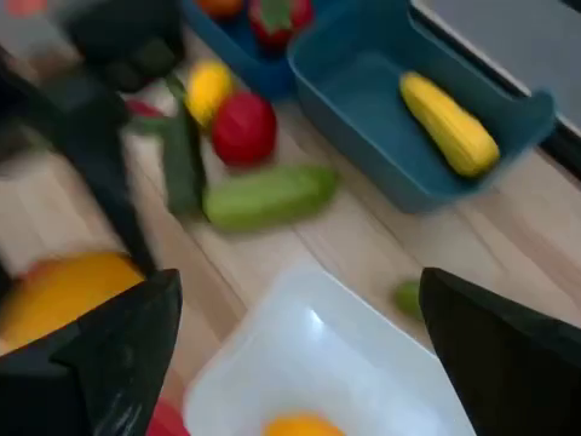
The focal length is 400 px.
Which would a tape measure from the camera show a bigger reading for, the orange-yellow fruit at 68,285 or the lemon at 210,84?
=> The lemon
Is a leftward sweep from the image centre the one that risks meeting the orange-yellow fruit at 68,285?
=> Yes
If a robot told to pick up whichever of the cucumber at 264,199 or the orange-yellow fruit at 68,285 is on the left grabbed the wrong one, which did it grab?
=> The cucumber
